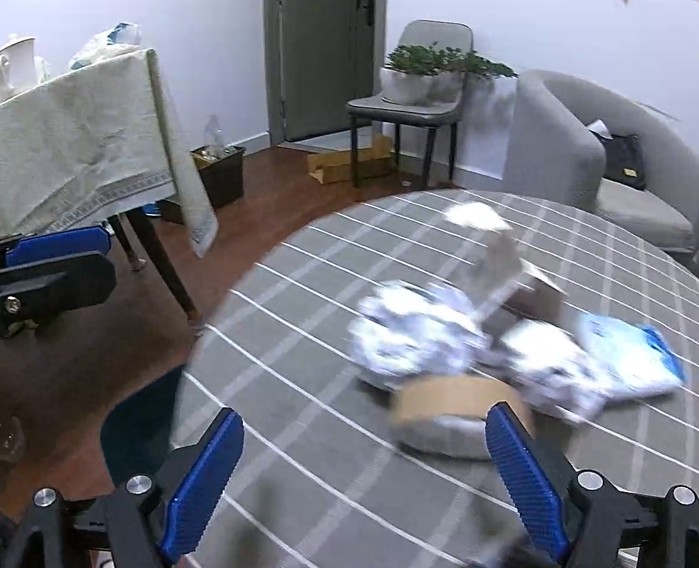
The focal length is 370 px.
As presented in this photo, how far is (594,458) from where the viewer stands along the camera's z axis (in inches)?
5.29

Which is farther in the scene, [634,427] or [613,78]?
[613,78]

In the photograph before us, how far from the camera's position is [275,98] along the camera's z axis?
2.190 metres

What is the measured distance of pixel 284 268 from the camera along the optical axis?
0.856 feet

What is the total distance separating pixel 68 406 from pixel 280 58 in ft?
7.400

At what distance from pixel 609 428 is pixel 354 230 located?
239mm

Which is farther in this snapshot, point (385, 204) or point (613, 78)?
point (613, 78)

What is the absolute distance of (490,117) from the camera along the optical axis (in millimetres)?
1449

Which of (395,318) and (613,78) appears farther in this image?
(613,78)

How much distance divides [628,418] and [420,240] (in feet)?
0.674

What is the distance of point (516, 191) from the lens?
1.066 meters

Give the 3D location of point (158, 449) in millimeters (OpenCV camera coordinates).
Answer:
(-315, 263, 490)

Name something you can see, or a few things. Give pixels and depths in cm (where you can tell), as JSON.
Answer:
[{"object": "blurred foil", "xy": [412, 337], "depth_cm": 15.4}, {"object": "cardboard ring", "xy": [456, 408]}]

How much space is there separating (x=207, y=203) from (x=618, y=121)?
1418mm

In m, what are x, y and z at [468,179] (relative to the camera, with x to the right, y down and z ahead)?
(0.575, -0.518, 1.663)

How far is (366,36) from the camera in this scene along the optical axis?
7.502ft

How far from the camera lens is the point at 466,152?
1.612 m

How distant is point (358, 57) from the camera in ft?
7.739
